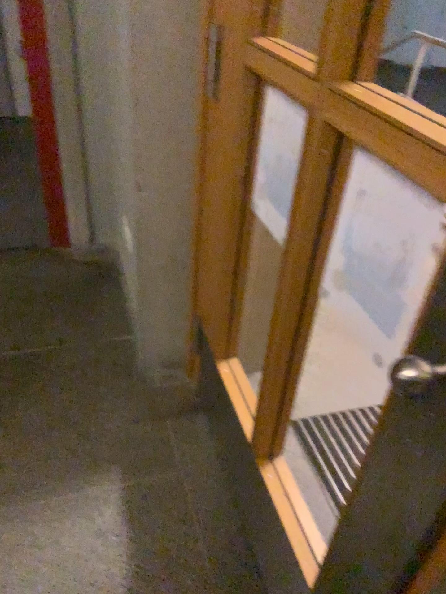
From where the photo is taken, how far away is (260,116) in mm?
1094

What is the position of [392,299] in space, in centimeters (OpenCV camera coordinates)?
(25, 1, 72)

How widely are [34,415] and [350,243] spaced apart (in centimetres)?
135

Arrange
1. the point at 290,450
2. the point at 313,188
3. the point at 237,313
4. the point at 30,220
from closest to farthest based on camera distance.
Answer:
the point at 313,188, the point at 237,313, the point at 290,450, the point at 30,220

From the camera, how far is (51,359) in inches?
76.6

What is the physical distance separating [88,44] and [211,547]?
1.93 meters

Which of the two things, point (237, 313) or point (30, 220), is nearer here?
point (237, 313)

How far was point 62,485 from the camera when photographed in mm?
1510

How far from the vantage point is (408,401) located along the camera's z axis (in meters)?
0.62

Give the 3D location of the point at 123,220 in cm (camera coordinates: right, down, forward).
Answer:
(-43, -30, 215)

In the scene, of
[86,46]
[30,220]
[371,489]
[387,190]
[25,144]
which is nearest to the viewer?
[387,190]

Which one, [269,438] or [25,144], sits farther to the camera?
[25,144]

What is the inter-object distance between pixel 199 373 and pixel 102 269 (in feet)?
3.41

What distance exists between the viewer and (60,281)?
2.41 m

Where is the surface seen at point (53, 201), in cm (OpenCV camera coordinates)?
(-87, -46, 256)

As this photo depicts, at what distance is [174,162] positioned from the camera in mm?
1459

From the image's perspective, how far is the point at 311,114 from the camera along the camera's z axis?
791 mm

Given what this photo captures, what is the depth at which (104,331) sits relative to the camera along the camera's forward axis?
2.11 m

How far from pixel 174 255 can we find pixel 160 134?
41cm

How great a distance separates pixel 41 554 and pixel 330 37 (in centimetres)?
140

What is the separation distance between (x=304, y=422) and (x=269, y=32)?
4.15 feet

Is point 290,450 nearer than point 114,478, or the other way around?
point 114,478

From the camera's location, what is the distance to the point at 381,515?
692 mm
